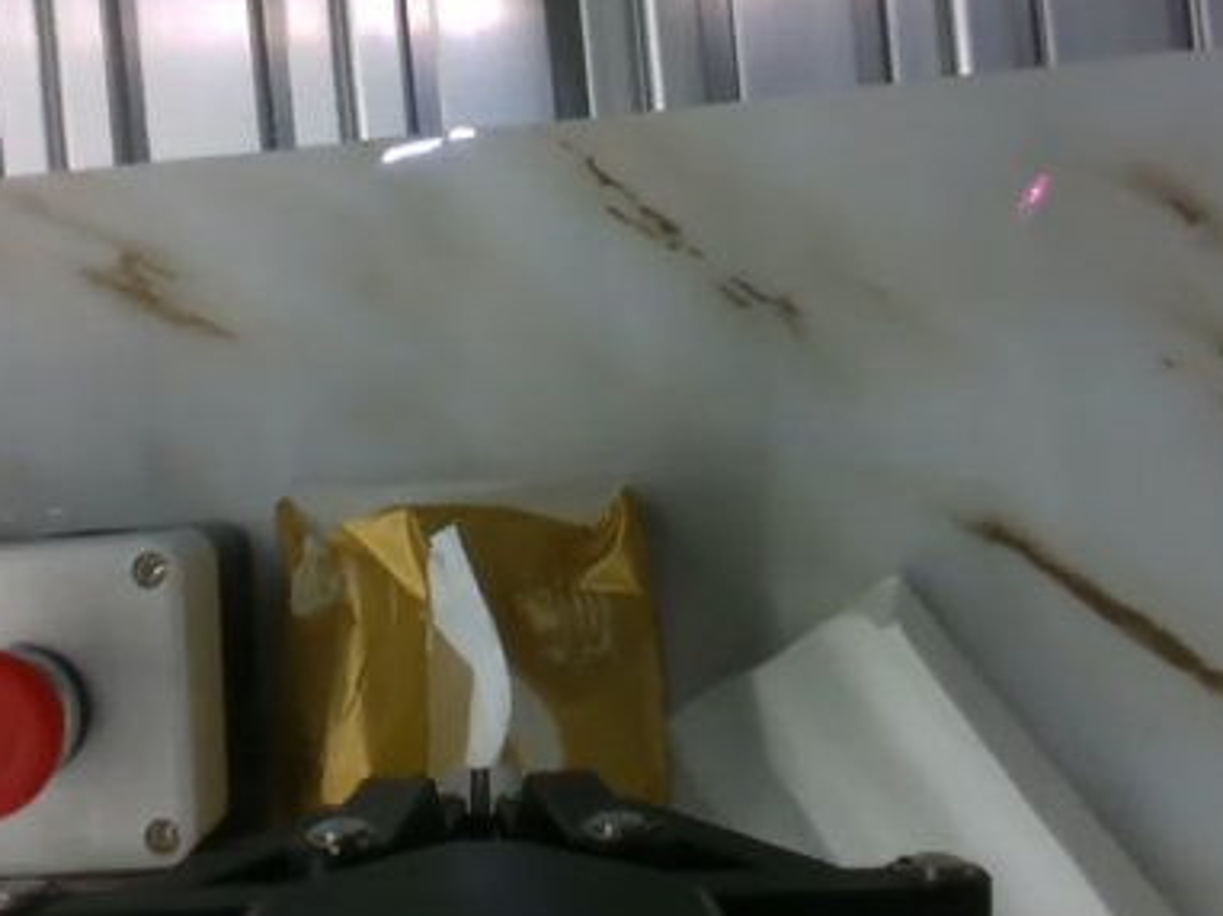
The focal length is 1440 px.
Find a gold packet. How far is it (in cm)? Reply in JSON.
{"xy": [472, 645], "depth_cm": 29.9}
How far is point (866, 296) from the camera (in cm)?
37.5
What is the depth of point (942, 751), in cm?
35.2
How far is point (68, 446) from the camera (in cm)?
38.5
